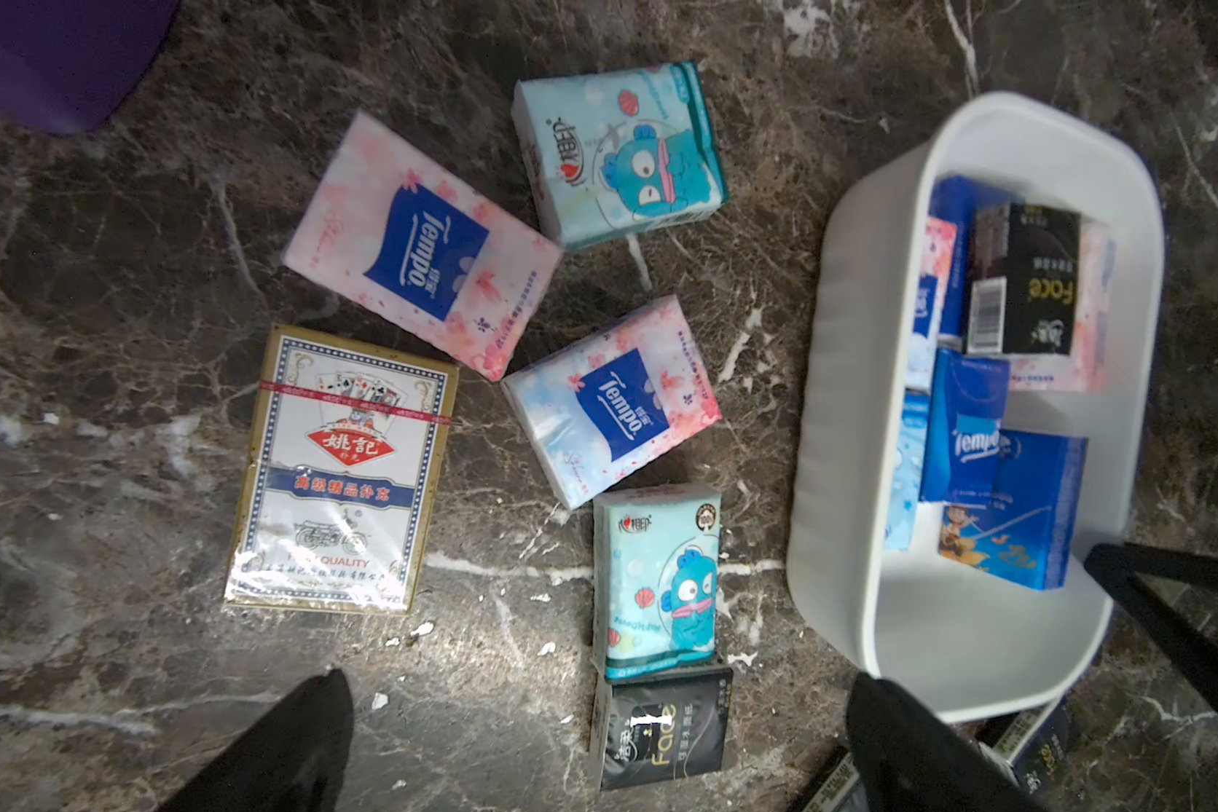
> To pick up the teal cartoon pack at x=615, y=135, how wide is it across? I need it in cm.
Approximately 7.3cm.
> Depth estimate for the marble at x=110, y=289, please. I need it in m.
It's 0.155m away.
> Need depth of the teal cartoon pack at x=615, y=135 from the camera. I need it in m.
It's roughly 0.177m from the lens.
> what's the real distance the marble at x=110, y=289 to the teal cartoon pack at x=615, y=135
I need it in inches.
Roughly 6.8in.
